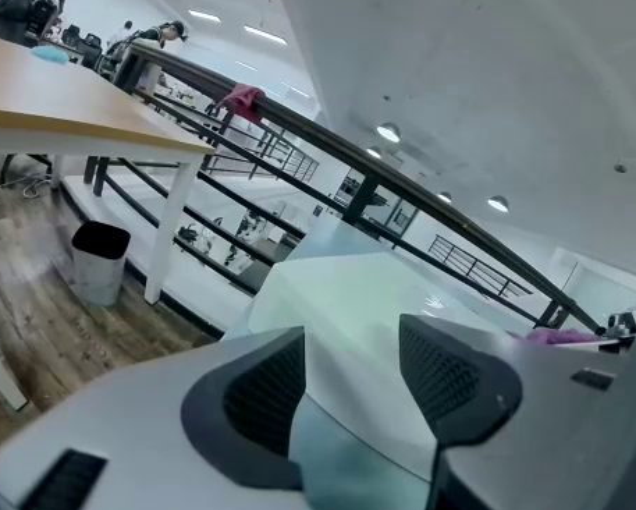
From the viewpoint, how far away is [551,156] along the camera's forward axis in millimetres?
1923

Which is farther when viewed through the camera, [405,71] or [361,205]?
[405,71]

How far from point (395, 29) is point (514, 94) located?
2.005 meters

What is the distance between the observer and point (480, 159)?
344.7cm

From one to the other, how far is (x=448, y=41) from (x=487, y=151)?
95.97 inches

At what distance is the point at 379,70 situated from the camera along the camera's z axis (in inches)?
113.48

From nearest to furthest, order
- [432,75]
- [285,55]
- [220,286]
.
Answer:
[220,286] < [432,75] < [285,55]

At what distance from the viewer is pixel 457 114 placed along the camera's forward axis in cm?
279.4

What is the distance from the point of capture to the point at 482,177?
3957mm

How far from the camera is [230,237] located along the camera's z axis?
3.012ft

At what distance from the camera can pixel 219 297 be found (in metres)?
1.048

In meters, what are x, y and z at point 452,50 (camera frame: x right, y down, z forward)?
(1.758, -2.772, 1.674)

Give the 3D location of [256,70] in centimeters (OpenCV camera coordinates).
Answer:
(-177.9, -454.3, 414.4)

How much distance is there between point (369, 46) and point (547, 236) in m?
5.903

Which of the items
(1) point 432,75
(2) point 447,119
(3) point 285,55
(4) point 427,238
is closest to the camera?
(1) point 432,75

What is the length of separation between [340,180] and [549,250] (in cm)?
673.7

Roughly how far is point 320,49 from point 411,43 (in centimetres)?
139.4

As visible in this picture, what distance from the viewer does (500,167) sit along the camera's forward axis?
3.193 m

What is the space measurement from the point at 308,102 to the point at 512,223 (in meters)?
6.710

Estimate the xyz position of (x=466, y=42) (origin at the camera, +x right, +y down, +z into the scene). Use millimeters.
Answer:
(1807, -2681, 1418)

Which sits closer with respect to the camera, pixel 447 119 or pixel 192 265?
pixel 192 265

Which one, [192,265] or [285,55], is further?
[285,55]

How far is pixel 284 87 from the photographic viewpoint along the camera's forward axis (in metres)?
4.276
